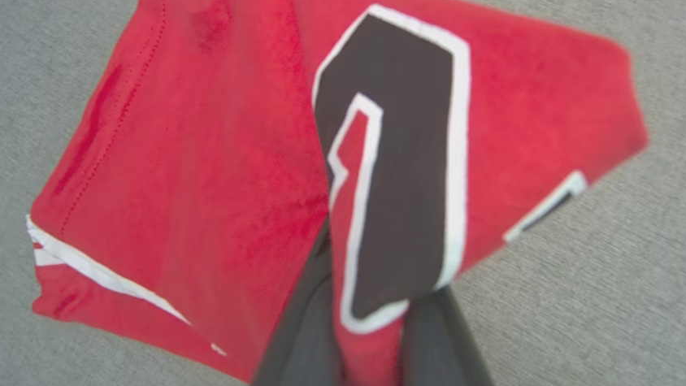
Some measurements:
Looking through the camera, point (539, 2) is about 8 inches away.
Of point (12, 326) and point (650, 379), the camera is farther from point (12, 326).
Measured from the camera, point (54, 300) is 8 inches away.
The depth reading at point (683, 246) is 7 inches.
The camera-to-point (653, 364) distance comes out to 6 inches.
